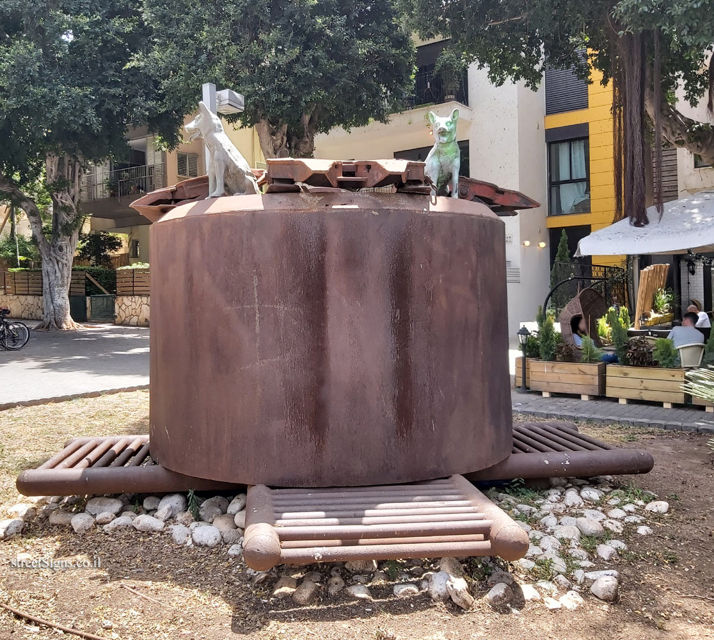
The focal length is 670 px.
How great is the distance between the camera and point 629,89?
10.9 m

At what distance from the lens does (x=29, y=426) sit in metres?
8.16

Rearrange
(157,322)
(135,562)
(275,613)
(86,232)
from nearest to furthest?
(275,613)
(135,562)
(157,322)
(86,232)

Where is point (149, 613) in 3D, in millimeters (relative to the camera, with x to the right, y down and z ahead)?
(-1076, 1520, 3449)

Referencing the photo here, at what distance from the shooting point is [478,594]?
3.62 meters

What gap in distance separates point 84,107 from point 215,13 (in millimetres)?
3989

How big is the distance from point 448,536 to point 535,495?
71.7 inches

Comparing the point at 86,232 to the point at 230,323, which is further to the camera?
the point at 86,232

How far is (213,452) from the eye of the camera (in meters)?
4.46

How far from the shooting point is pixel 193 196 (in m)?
5.26

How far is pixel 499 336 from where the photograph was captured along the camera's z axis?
16.0 ft

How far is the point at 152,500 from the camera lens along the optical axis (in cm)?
497

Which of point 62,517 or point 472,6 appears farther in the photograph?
point 472,6

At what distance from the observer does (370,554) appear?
348 centimetres

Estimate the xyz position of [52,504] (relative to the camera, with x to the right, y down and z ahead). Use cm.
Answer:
(-231, 140, 506)

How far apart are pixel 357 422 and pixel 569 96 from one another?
1905 cm

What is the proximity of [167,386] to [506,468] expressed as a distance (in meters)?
2.59

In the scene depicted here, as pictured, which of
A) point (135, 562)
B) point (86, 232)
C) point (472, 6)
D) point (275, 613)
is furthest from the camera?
point (86, 232)

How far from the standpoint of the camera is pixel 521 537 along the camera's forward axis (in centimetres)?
352

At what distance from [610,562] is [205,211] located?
3.42 meters

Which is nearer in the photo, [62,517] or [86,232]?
[62,517]

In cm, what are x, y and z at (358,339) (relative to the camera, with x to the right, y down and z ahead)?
(1, 12, 426)

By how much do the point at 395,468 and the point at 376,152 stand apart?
1903 centimetres
